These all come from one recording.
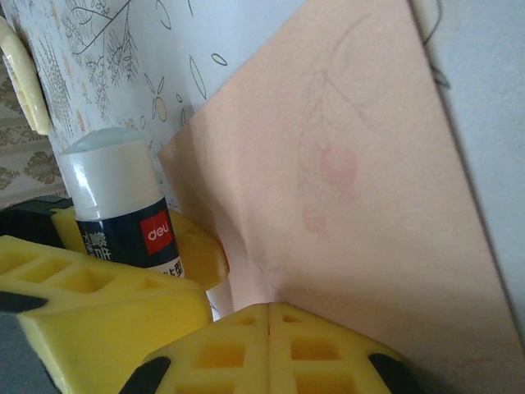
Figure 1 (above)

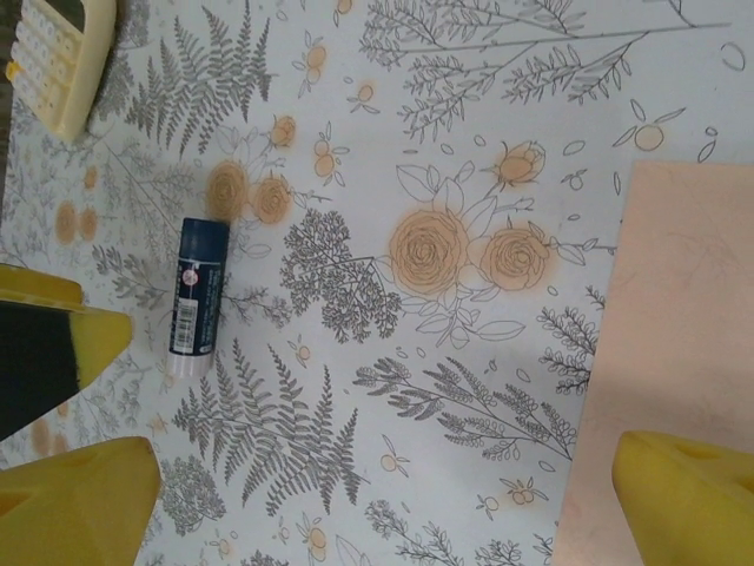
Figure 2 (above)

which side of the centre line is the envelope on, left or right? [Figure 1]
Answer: Right.
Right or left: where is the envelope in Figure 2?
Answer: Right.
